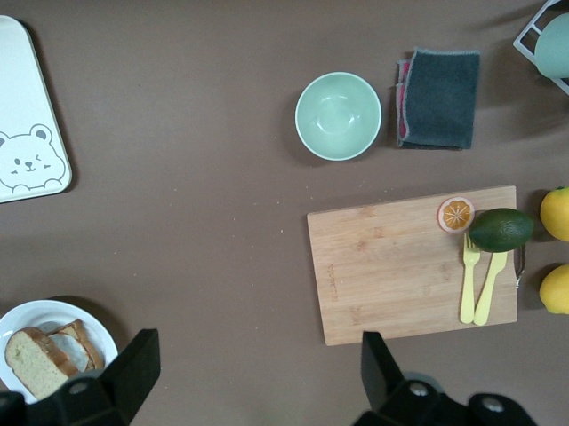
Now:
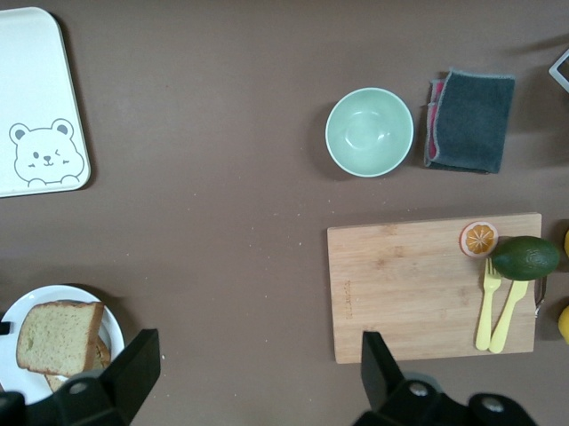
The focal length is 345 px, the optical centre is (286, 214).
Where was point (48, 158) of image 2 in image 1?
[29, 164]
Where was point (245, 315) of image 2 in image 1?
[234, 304]
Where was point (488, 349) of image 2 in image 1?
[473, 322]
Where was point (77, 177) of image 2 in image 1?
[60, 181]
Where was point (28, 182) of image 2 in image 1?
[12, 188]
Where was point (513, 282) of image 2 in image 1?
[492, 255]
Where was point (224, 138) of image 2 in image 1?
[199, 133]
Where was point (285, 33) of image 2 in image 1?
[251, 24]
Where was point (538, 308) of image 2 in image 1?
[519, 278]
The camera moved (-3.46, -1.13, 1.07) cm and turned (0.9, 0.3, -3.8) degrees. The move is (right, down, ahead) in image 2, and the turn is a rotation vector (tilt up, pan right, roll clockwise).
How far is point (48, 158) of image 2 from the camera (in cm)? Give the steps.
Same point in image 1: (29, 164)
Lens distortion: small
Corrected for the turn = (29, 164) rotated by (-0.9, -0.3, 3.8) degrees = (31, 152)
Shift in x = 31 - 48 = -17 px
Pixels from centre = 31 - 286 = -255 px
Depth = (focal length * move right - pixels from centre * move ahead) / shift = (345 * (-3.46) - (-255) * 1.07) / (-17) = (-1193.7 - (-272.85)) / (-17) = -920.85 / (-17) = 54.2 cm
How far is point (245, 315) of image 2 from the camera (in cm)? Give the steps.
Same point in image 1: (234, 304)
Lens distortion: small
Corrected for the turn = (234, 304) rotated by (-0.9, -0.3, 3.8) degrees = (226, 306)
Shift in x = 226 - 245 = -19 px
Pixels from centre = 226 - 286 = -60 px
Depth = (focal length * move right - pixels from centre * move ahead) / shift = (345 * (-3.46) - (-60) * 1.07) / (-19) = (-1193.7 - (-64.2)) / (-19) = -1129.5 / (-19) = 59.4 cm
